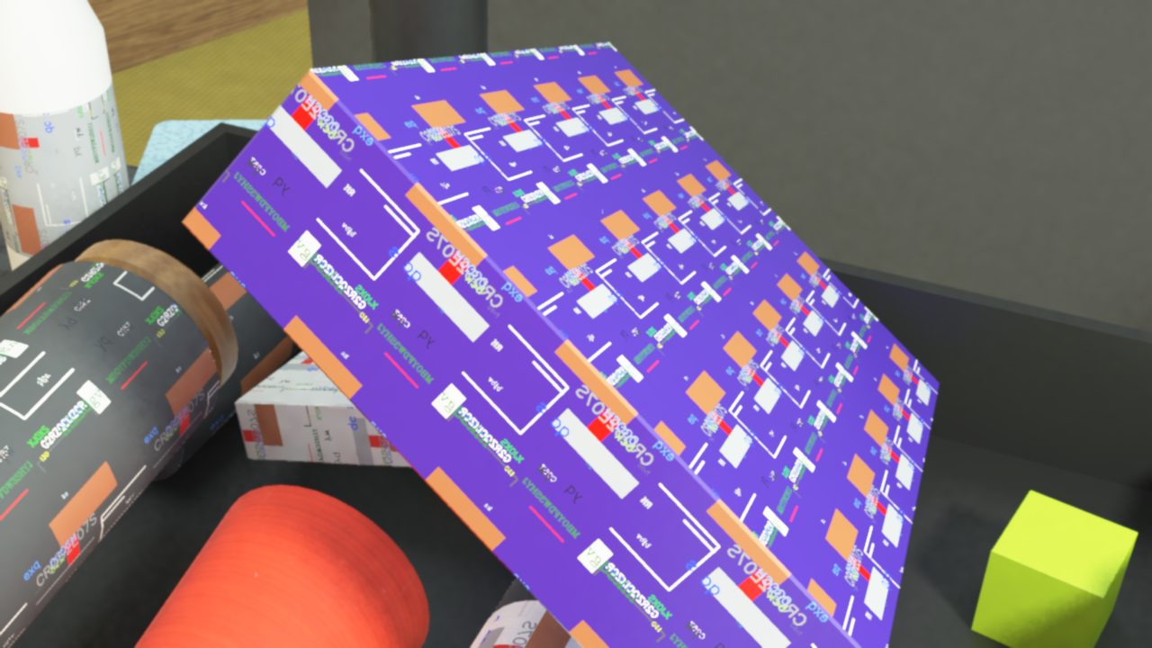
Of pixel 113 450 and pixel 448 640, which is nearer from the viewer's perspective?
pixel 113 450

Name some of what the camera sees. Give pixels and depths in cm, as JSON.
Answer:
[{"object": "box", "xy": [589, 345], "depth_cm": 35.8}]

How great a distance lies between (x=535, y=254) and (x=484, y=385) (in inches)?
1.55

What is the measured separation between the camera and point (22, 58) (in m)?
0.622

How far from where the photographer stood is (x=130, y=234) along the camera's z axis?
0.660m

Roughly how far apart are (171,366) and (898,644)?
0.283 meters

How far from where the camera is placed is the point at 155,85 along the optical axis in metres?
3.102

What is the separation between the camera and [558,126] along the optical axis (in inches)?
18.65

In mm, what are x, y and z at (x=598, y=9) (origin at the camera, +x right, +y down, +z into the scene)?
(17, -230, 1068)

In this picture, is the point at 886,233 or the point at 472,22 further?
the point at 886,233

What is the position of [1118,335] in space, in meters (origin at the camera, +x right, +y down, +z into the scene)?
(0.218, 0.005, 0.586)

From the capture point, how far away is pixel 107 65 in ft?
2.158

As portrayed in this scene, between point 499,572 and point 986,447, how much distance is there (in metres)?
0.225

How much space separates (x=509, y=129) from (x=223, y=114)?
8.805ft

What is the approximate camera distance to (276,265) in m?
0.368

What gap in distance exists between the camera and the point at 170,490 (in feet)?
1.976

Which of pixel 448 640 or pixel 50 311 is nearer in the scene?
pixel 50 311

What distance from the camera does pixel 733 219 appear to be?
21.80 inches
